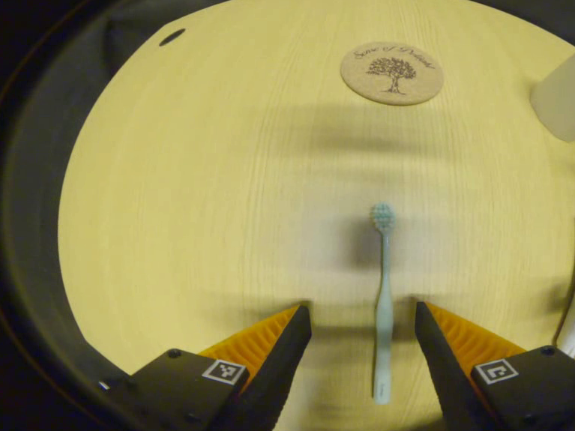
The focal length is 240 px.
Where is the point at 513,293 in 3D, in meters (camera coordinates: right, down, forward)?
(0.154, 0.068, 0.105)

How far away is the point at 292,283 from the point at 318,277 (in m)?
0.019

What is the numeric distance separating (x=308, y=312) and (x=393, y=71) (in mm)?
211

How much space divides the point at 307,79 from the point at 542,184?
0.696 feet

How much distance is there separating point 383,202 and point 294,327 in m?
0.100

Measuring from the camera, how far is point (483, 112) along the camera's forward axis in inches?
4.76

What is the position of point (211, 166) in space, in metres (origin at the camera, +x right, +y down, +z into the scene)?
(-0.062, -0.041, 0.179)

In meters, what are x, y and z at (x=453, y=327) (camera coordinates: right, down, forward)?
(0.078, 0.067, 0.087)

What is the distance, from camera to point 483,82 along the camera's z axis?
0.122 m

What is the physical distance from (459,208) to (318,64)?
0.560ft

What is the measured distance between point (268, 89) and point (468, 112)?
16.1 centimetres

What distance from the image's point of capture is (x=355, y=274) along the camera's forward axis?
0.468 ft

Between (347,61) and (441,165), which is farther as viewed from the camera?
(347,61)

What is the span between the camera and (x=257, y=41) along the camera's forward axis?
19.0 cm

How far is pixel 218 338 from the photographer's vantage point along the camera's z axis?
173mm

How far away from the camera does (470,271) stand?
4.68 inches

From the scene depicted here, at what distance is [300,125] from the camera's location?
16.0cm

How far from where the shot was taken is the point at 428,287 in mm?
127

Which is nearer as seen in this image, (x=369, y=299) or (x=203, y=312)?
(x=369, y=299)

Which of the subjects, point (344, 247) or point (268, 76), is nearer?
point (344, 247)

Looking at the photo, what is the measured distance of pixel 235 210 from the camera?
171 mm
